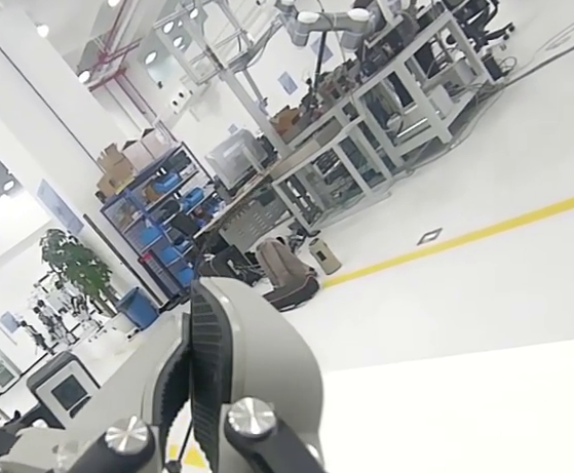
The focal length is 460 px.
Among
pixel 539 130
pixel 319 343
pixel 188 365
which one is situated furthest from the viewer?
pixel 539 130

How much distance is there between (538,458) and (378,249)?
2.721 m

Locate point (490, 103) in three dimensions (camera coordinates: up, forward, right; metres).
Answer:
(0.988, 4.276, 1.523)

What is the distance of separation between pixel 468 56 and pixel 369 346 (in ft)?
10.538

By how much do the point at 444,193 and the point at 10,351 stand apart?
6.020 meters

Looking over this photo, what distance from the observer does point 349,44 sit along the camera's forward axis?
13.005ft

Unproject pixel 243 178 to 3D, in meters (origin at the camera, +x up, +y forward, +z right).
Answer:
(0.526, 4.564, -0.459)

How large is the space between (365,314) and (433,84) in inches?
95.54

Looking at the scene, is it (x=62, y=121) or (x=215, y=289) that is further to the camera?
(x=62, y=121)

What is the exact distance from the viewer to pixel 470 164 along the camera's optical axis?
340.3 cm

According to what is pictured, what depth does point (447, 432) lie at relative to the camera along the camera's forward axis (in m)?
0.498

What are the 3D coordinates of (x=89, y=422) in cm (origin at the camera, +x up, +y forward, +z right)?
(-3.8, 8.2, -4.0)

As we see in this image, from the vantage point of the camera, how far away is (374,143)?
4354 millimetres

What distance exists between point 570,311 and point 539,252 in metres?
0.429

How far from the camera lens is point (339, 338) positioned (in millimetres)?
2380

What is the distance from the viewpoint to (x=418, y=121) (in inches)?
164.74

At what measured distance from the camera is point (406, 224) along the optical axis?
3187mm

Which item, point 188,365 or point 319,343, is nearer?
point 188,365

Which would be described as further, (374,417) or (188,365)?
(374,417)

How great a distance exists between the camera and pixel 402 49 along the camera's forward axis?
4020 mm

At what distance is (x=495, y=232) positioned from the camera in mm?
2402

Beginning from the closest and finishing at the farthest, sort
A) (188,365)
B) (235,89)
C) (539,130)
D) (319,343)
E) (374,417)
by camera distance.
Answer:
1. (188,365)
2. (374,417)
3. (319,343)
4. (539,130)
5. (235,89)

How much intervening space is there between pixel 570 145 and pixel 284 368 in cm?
298.4
